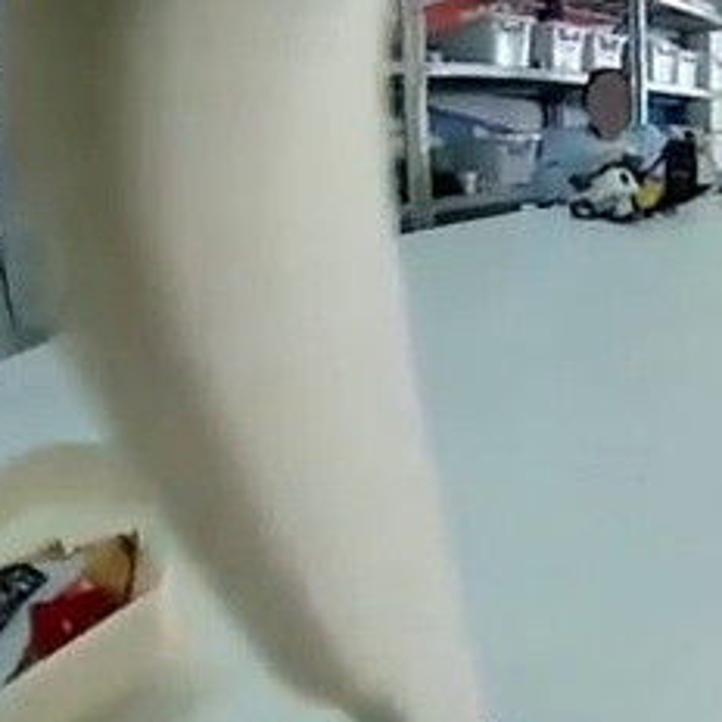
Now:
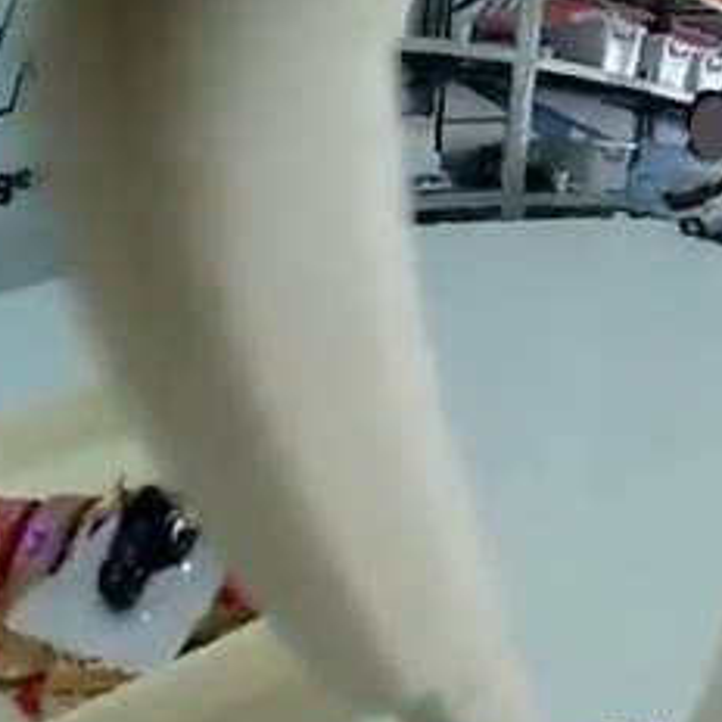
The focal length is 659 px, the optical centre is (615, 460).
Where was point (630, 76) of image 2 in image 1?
[523, 67]
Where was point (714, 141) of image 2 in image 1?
[612, 118]
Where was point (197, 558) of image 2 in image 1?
[15, 627]
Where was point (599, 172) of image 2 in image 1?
[505, 167]
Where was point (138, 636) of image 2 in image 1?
out of view
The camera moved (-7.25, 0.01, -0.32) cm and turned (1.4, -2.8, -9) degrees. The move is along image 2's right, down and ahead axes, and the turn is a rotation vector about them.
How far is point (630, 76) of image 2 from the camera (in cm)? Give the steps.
Same point in image 1: (523, 67)
Lens distortion: too large to triangulate
Depth by eye ~ 253.2 cm
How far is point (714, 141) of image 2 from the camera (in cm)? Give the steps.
Same point in image 1: (612, 118)
Lens distortion: too large to triangulate
Depth by eye ~ 221.4 cm
